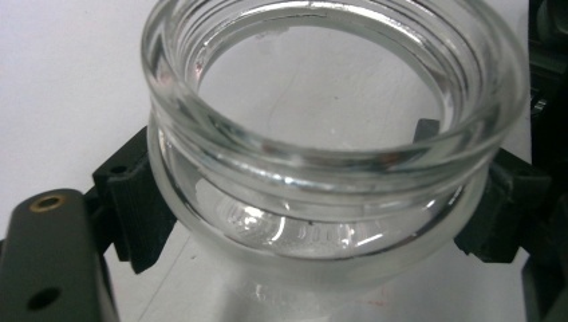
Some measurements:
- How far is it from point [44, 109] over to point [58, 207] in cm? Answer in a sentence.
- The real-world distance between point [44, 109] and point [58, 207] is approximately 19.8 centimeters.
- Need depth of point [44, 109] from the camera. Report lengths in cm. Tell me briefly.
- Point [44, 109] sits 21.1 centimeters from the camera.
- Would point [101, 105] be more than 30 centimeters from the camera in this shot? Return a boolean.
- False
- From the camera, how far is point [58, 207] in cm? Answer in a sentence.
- The estimated depth of point [58, 207] from the camera is 6.5 centimeters.
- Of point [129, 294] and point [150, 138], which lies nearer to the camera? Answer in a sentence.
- Of point [129, 294] and point [150, 138], the lower depth value goes to point [150, 138].
